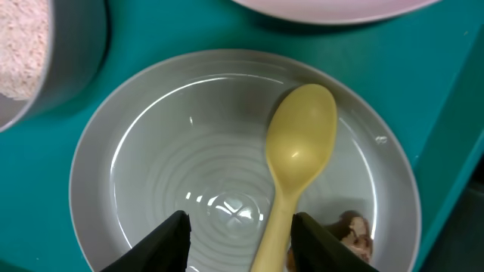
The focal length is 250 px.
In which horizontal direction in the image should the gripper be moved to increase its clearance from the rice near (24, 13)?
Right.
Which horizontal direction does the rice near (24, 13) take toward the teal tray near (405, 60) in this image, right or left?
Right.
Considering only up and down in the image, which one takes the gripper away from the rice near (24, 13)?
Down.
Assuming the teal tray near (405, 60) stays put, should the rice near (24, 13) be carried down or up in the picture to reach it?
Down.
